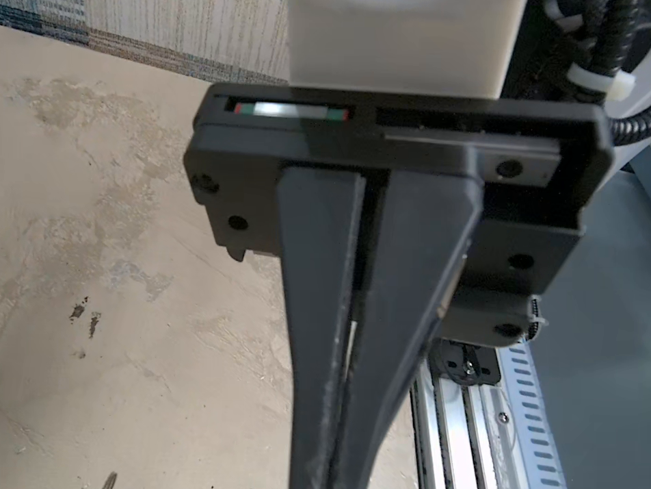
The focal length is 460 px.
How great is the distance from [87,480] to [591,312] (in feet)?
1.84

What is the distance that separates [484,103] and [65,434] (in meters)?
0.35

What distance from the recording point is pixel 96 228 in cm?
43.0

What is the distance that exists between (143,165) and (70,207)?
95mm

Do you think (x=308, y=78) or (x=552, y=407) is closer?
(x=308, y=78)

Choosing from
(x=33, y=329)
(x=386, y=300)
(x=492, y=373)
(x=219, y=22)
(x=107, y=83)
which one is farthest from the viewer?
(x=219, y=22)

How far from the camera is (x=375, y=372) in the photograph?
95 mm

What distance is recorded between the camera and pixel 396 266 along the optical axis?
3.98 inches

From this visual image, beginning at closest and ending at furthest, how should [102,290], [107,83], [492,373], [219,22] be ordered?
[102,290] < [492,373] < [107,83] < [219,22]

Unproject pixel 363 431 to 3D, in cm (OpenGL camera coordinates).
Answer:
(0.7, -3.5, -9.2)

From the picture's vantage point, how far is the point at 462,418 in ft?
1.45

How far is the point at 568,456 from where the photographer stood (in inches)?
17.99

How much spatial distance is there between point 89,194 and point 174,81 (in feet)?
0.71

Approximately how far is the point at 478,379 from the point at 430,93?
0.40 metres

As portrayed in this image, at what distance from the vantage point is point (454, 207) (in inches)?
4.12

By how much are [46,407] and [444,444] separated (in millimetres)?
339

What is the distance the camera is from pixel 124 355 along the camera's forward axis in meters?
0.37

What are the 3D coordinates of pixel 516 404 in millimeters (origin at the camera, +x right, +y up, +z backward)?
(182, -147, -471)

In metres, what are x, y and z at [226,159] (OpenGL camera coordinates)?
(-0.026, 0.020, -0.116)

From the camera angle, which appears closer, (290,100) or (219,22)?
(290,100)

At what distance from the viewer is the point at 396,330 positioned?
0.10 metres

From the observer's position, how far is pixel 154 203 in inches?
18.60

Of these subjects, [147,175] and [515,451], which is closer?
[515,451]
